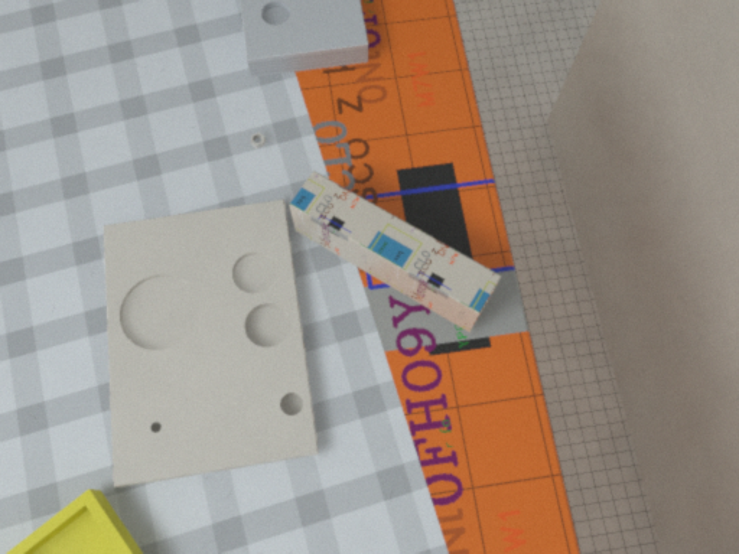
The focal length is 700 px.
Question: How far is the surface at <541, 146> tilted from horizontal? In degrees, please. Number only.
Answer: 0

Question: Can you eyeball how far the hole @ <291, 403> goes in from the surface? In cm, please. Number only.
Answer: 1

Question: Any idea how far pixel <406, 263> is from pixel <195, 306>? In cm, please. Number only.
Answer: 15

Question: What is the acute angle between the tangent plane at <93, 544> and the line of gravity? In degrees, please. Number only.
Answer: 90

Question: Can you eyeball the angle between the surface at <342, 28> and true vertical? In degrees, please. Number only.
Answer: 90

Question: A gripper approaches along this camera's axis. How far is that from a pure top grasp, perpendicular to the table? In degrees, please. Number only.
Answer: 19

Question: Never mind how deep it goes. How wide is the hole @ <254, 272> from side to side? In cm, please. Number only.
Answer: 3

